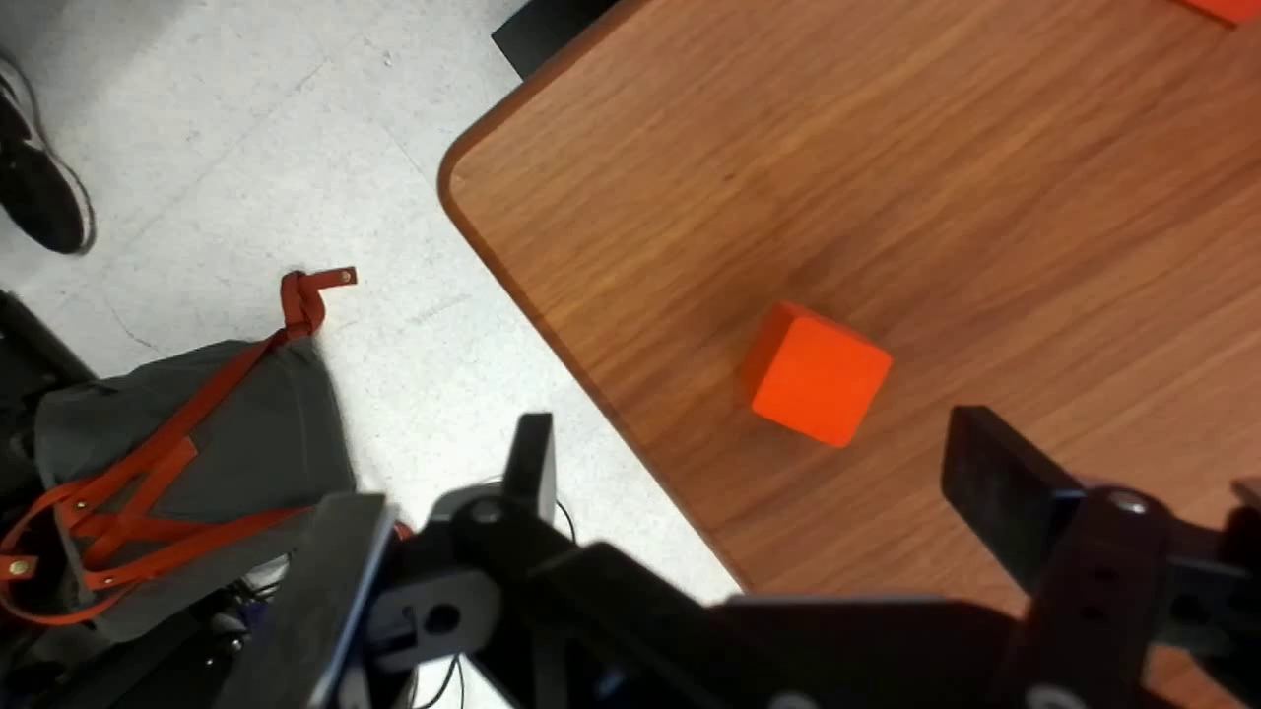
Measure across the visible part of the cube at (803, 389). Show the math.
Physical span ≈ 3.1 cm
Edge pixels: (785, 427), (837, 324)
Span in the image = √((837 - 785)² + (427 - 324)²) = 115 px
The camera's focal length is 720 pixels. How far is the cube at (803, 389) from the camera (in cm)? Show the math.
Depth = focal length × physical span / span in the image = 720 × 3.1 / 115 = 19.4 cm
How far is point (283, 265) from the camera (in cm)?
97.3
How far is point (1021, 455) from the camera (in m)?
0.135
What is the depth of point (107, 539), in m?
0.749
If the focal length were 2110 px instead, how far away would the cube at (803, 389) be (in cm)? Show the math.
Depth = focal length × physical span / span in the image = 2110 × 3.1 / 115 = 56.9 cm
